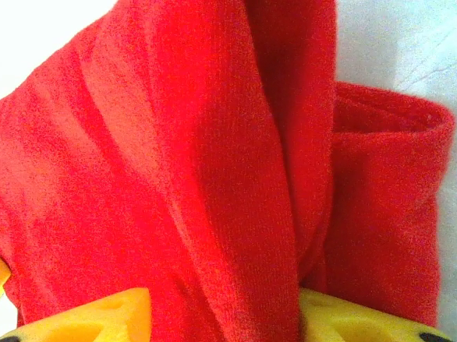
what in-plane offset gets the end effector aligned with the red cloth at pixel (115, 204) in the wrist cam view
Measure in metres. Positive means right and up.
-0.041, 0.011
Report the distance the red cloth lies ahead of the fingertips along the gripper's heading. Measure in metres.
0.041
